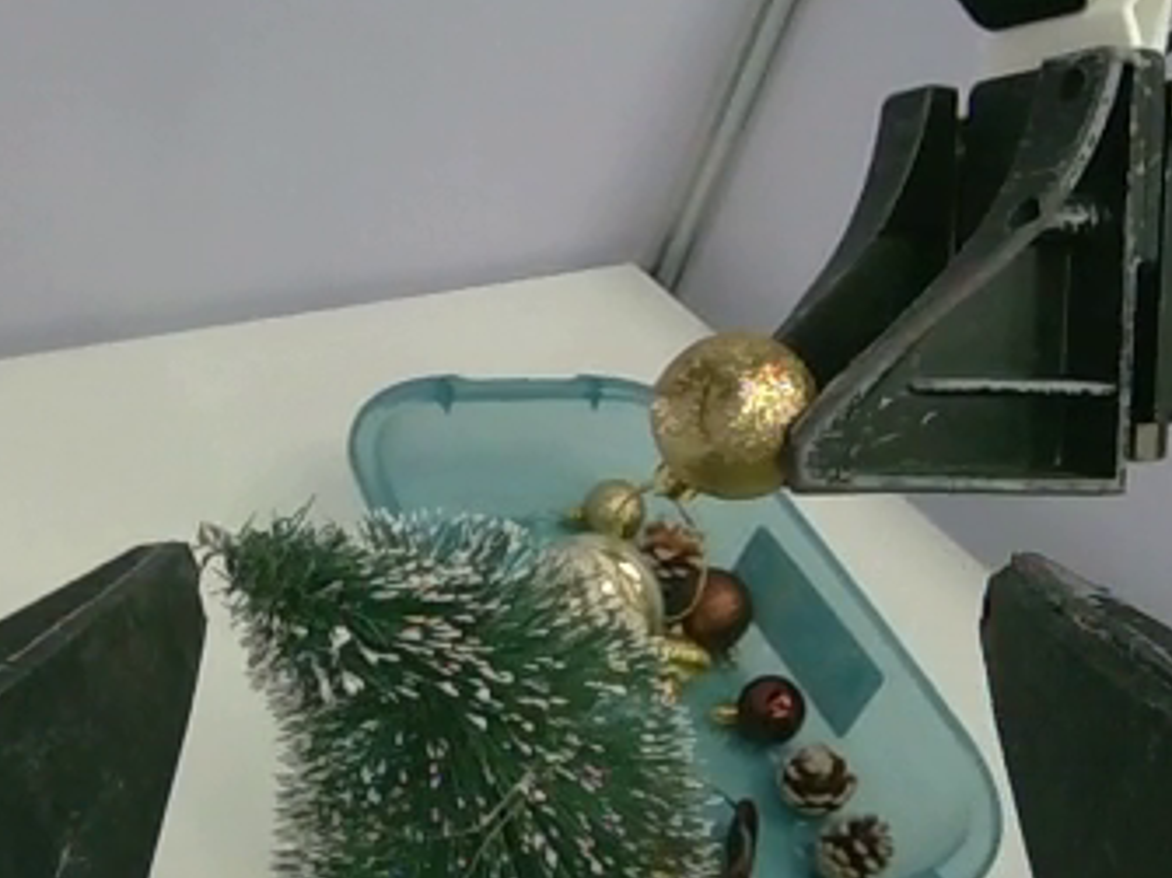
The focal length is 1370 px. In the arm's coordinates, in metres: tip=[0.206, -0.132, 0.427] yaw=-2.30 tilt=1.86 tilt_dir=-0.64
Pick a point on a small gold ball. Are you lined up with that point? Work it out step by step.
Small gold ball: at (732, 400)
Where the gripper would land, going straight down: below the image
Error right in the image ≈ 0.047 m
Error up in the image ≈ 0.135 m
Image right, in the arm's axes = (cos(yaw), sin(yaw)) = (cos(-2.30), sin(-2.30)) = (-0.666, -0.746)
Image up, in the arm's axes = (-sin(yaw), cos(yaw)) = (0.746, -0.666)
Move = error right · image right + error up · image up = 0.047 · (-0.666, -0.746) + 0.135 · (0.746, -0.666) = (0.069, -0.125) m
Target = tip + move = (0.206, -0.132) + (0.069, -0.125) = (0.275, -0.257) m
Length of the move = √(0.069² + (-0.125)²) = 0.143 m
Lined up (within 0.02 m)? 0.143 ≥ 0.02, so no
